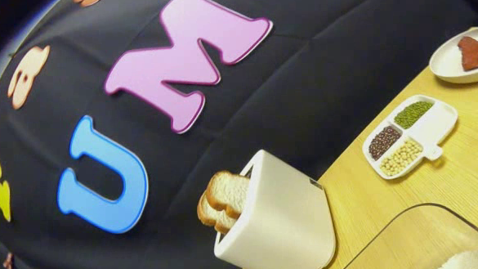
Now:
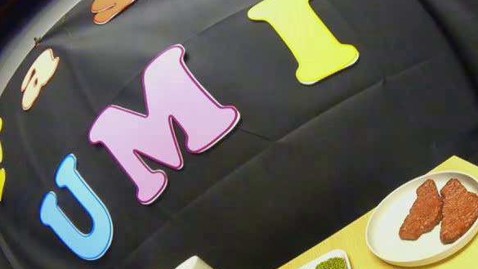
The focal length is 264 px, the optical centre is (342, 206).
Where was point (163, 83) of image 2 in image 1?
[185, 15]
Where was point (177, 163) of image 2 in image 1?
[214, 78]
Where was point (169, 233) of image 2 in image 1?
[215, 155]
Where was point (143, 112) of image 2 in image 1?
[167, 44]
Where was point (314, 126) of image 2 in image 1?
[342, 24]
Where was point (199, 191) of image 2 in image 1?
[242, 100]
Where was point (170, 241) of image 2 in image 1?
[218, 164]
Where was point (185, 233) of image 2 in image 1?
[234, 149]
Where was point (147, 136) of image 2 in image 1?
[175, 63]
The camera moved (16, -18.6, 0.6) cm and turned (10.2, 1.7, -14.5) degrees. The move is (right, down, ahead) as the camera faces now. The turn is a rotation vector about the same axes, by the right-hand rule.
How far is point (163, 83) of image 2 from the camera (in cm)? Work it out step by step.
Same point in image 1: (185, 15)
Lens distortion: too large to triangulate
Depth ~ 43.4 cm
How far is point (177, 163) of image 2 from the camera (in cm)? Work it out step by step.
Same point in image 1: (214, 78)
Lens distortion: too large to triangulate
Depth ~ 51.4 cm
